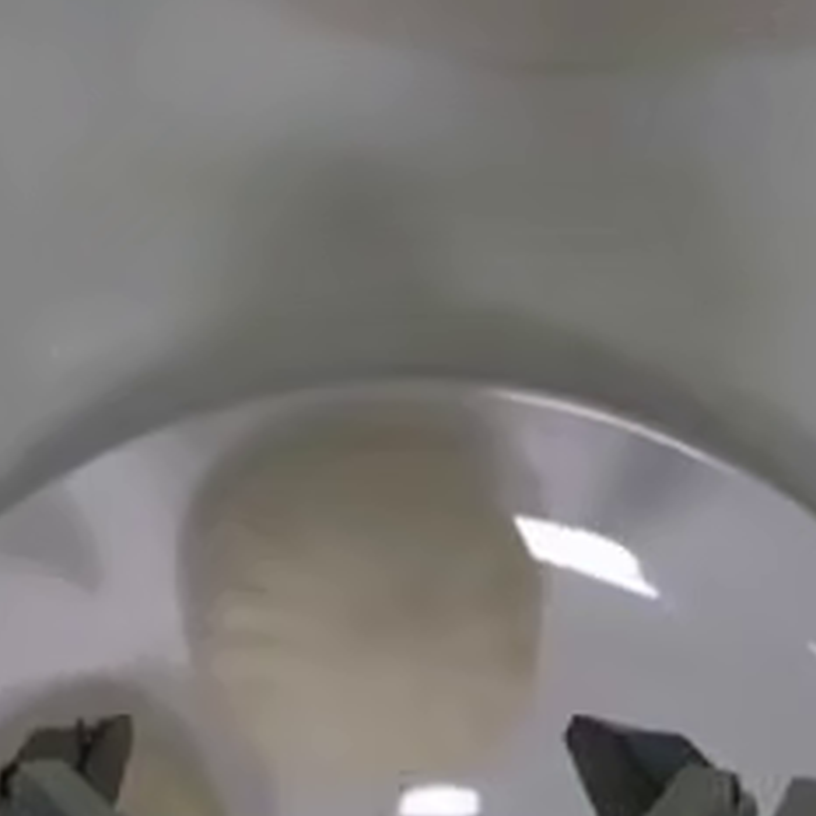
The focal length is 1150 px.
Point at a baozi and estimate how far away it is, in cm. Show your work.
Location: (358, 590)
Opposite edges: (352, 412), (375, 783)
Apparent size = sqrt((375 - 352)^2 + (783 - 412)^2) = 372 px
True size: about 9.0 cm
Depth = focal length * true size / apparent size = 1150 * 9.0 / 372 = 27.8 cm
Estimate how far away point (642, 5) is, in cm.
30.3
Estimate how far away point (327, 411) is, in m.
0.262
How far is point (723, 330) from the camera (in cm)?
29.9
